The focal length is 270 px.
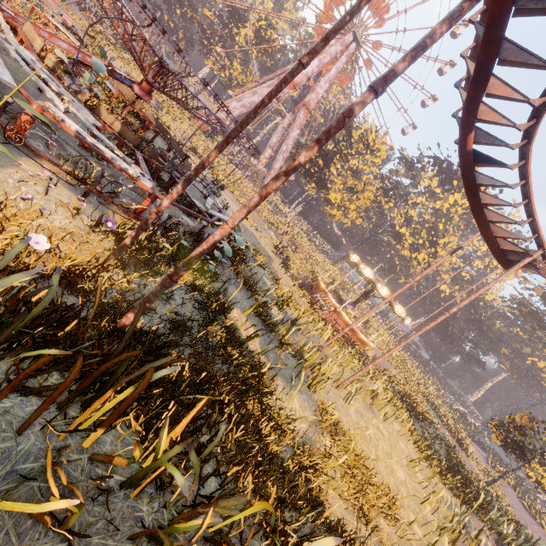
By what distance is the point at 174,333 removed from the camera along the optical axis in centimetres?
678

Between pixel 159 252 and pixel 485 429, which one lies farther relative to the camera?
pixel 485 429

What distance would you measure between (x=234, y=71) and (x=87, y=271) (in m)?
57.5

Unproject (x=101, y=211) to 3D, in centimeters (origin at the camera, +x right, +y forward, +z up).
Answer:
(-482, 766, 174)

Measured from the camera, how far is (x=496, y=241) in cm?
1057

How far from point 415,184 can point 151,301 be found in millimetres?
53240

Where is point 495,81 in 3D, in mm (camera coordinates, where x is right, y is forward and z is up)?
(5072, 6230, 4371)

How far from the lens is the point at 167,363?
9.39 feet

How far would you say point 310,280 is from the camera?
27250 mm

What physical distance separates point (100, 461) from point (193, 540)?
1012mm

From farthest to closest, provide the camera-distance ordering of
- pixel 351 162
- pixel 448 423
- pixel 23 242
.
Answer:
pixel 351 162 > pixel 448 423 > pixel 23 242

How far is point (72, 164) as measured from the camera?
827cm

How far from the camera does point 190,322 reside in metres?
7.42

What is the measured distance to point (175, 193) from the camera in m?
5.53

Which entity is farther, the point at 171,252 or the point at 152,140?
the point at 152,140

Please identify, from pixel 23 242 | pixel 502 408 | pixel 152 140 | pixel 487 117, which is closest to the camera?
pixel 23 242

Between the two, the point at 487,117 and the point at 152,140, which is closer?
the point at 487,117

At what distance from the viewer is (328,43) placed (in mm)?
4762

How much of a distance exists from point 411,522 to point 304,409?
17.8ft

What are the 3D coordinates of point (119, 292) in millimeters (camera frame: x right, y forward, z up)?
(-3413, 6051, -425)

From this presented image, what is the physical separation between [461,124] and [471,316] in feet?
202

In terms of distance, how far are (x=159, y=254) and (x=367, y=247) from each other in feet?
241

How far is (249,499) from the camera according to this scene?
3578 millimetres
